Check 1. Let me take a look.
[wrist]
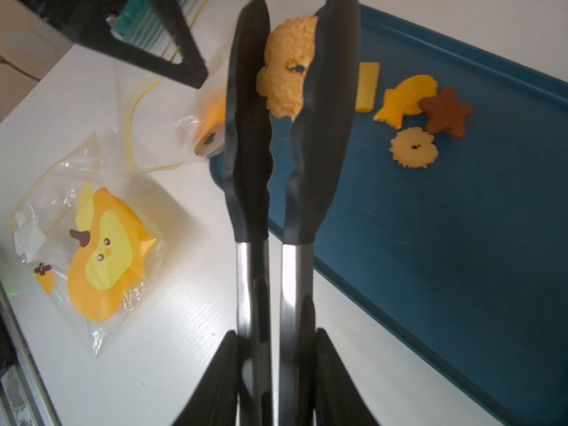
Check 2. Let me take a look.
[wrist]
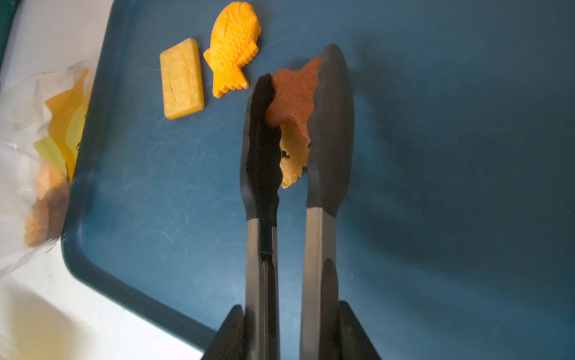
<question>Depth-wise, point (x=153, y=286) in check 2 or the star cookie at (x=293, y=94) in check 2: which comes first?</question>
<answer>The star cookie at (x=293, y=94) in check 2</answer>
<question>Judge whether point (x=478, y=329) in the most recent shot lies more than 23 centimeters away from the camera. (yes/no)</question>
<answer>No</answer>
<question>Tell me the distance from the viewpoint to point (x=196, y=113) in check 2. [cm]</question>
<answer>19.4 centimeters</answer>
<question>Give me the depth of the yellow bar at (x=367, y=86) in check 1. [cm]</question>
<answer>26.4 centimeters</answer>
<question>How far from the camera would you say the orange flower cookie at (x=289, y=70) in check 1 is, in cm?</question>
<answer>8.1 centimeters</answer>
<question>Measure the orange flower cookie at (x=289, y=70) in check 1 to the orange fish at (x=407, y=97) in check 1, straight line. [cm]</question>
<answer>22.0 centimeters</answer>
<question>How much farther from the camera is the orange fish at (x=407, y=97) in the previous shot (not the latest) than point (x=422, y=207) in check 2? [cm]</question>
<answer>11.0 centimeters</answer>
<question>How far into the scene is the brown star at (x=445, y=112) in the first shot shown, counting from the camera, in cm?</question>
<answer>23.7 centimeters</answer>
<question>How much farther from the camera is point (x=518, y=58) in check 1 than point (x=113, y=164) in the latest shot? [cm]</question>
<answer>4.3 centimeters</answer>
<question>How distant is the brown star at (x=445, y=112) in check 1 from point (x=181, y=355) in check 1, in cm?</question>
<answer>35.0 centimeters</answer>
